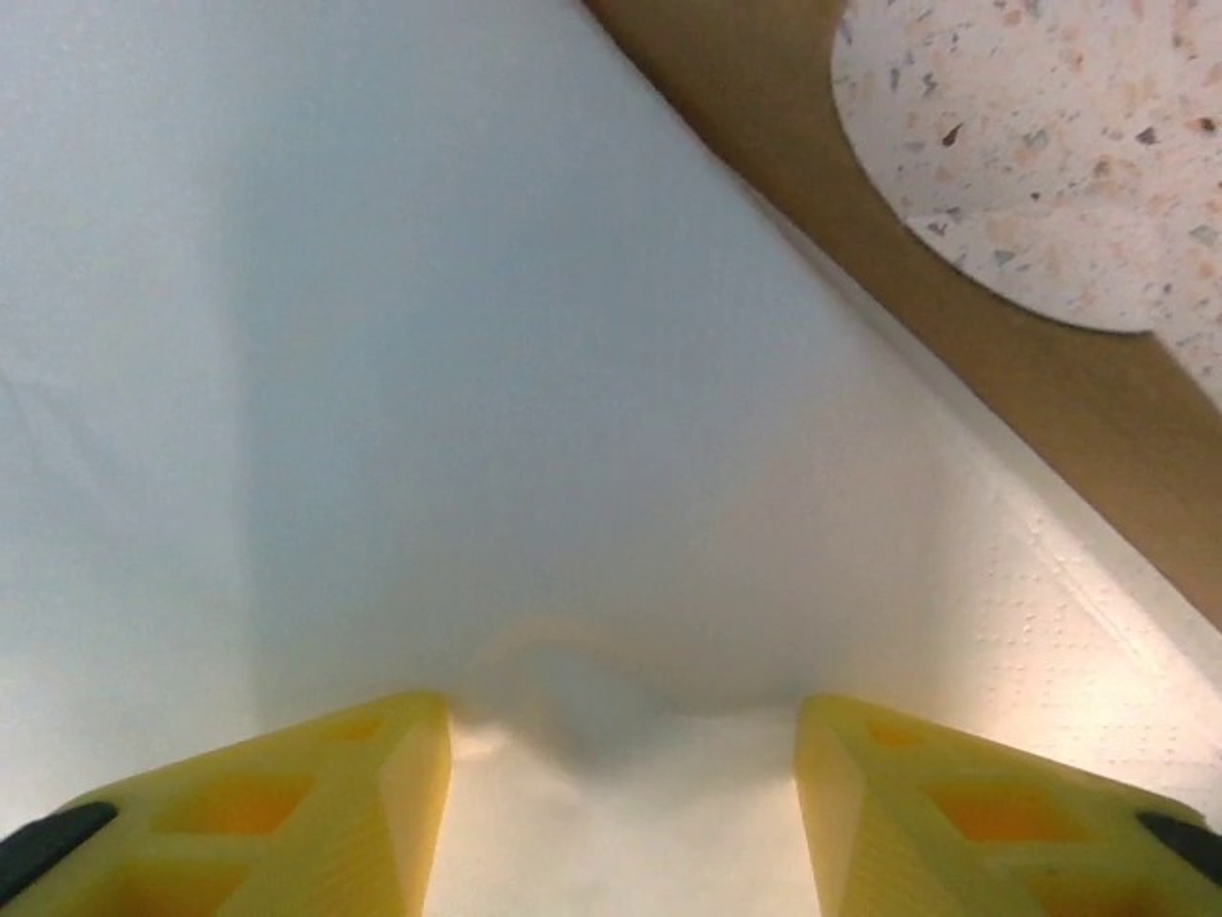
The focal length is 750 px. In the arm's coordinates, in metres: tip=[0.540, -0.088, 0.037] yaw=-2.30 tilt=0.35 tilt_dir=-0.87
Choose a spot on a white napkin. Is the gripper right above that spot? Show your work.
White napkin: at (417, 373)
Spot straight below the gripper: (620, 730)
Offset right in the image ≈ -0.022 m
Offset up in the image ≈ 0.044 m
Image right, in the arm's axes = (cos(yaw), sin(yaw)) = (cos(-2.30), sin(-2.30)) = (-0.666, -0.746)
Image up, in the arm's axes = (-sin(yaw), cos(yaw)) = (0.746, -0.666)
Move = offset right × image right + offset up × image up = -0.022 × (-0.666, -0.746) + 0.044 × (0.746, -0.666) = (0.047, -0.013) m
Goal = tip + move = (0.540, -0.088) + (0.047, -0.013) = (0.587, -0.101) m
Length of the move = √(0.047² + (-0.013)²) = 0.049 m
Lined up (within 0.02 m)? 0.049 ≥ 0.02, so no
